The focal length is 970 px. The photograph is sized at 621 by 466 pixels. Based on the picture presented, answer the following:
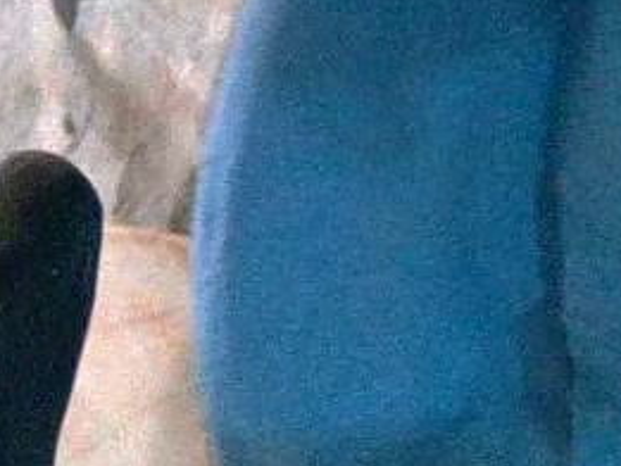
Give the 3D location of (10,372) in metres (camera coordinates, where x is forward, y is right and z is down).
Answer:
(0.076, -0.024, 0.011)

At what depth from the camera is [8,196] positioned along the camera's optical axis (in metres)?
0.09

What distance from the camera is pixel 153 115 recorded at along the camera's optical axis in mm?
844

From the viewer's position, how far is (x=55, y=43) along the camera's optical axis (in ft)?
2.80

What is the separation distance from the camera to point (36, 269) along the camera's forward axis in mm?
83

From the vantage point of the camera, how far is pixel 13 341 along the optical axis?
7.7 cm

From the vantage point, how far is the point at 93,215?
10.1 cm

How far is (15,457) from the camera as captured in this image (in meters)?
0.08

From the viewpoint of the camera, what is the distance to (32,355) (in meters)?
0.08

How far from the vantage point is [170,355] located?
2.498 feet
